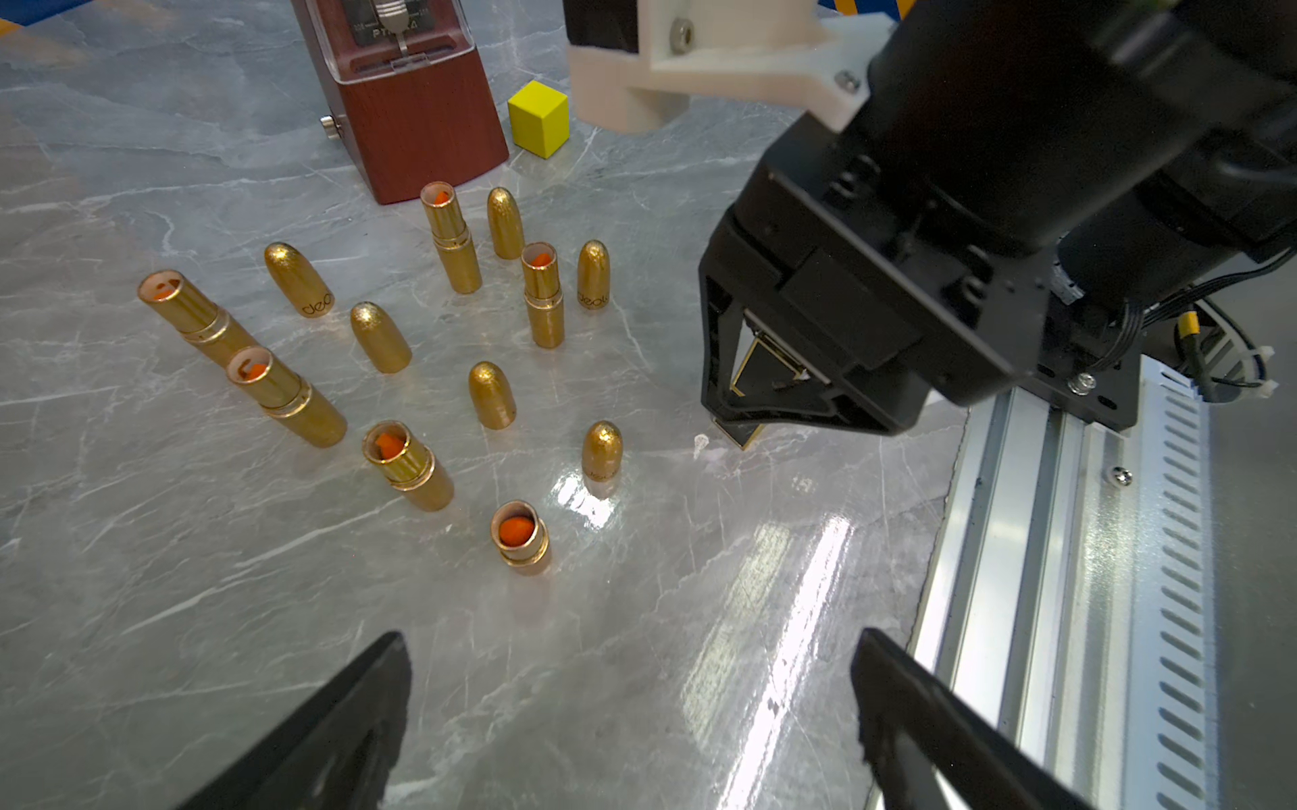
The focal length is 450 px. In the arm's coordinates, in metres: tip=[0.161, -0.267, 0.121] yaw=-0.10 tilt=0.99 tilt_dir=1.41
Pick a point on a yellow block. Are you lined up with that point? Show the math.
Yellow block: at (538, 105)
Going straight down, the gripper lands at: (609, 663)
Offset right in the image ≈ -0.057 m
Offset up in the image ≈ 0.304 m
Image right, in the arm's axes = (cos(yaw), sin(yaw)) = (cos(-0.10), sin(-0.10)) = (0.995, -0.100)
Image up, in the arm's axes = (-sin(yaw), cos(yaw)) = (0.100, 0.995)
Move = offset right × image right + offset up × image up = -0.057 × (0.995, -0.100) + 0.304 × (0.100, 0.995) = (-0.026, 0.308) m
Goal = tip + move = (0.161, -0.267) + (-0.026, 0.308) = (0.135, 0.041) m
Distance to move = √((-0.026)² + 0.308²) = 0.309 m
Lined up (within 0.02 m)? 0.309 ≥ 0.02, so no
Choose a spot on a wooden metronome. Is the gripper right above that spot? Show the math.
Wooden metronome: at (394, 52)
Going straight down, the gripper lands at: (609, 663)
Offset right in the image ≈ -0.127 m
Offset up in the image ≈ 0.273 m
Image right, in the arm's axes = (cos(yaw), sin(yaw)) = (cos(-0.10), sin(-0.10)) = (0.995, -0.100)
Image up, in the arm's axes = (-sin(yaw), cos(yaw)) = (0.100, 0.995)
Move = offset right × image right + offset up × image up = -0.127 × (0.995, -0.100) + 0.273 × (0.100, 0.995) = (-0.099, 0.284) m
Goal = tip + move = (0.161, -0.267) + (-0.099, 0.284) = (0.062, 0.017) m
Distance to move = √((-0.099)² + 0.284²) = 0.301 m
Lined up (within 0.02 m)? 0.301 ≥ 0.02, so no
